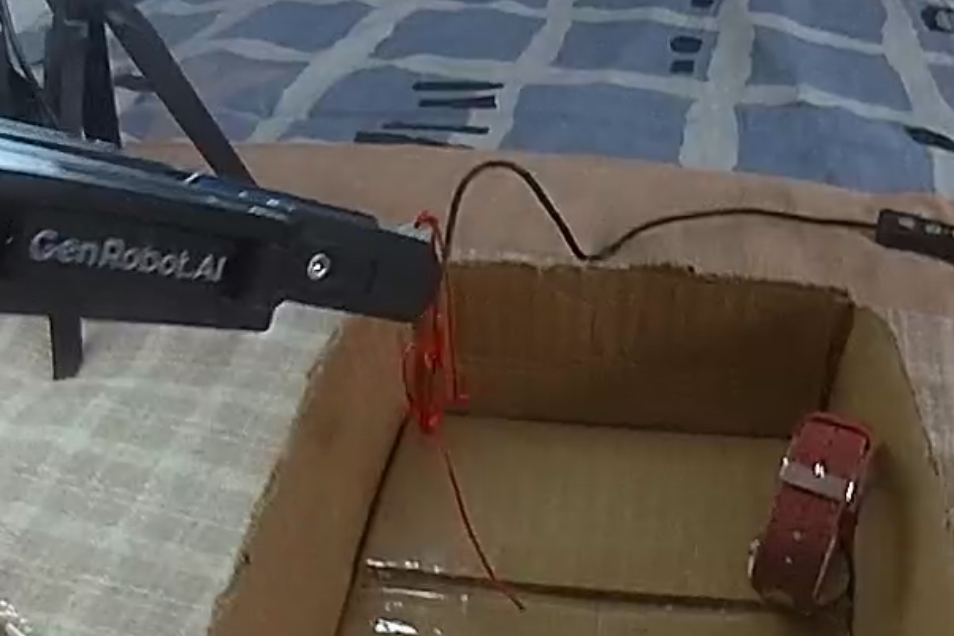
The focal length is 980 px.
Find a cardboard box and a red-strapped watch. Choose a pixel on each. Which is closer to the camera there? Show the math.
Cardboard box: at (626, 416), depth ≈ 35.0 cm
Red-strapped watch: at (829, 459), depth ≈ 25.8 cm
Depths: 25.8 < 35.0
Answer: red-strapped watch
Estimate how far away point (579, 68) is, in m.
0.67
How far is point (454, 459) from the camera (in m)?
0.34
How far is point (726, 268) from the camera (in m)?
0.44
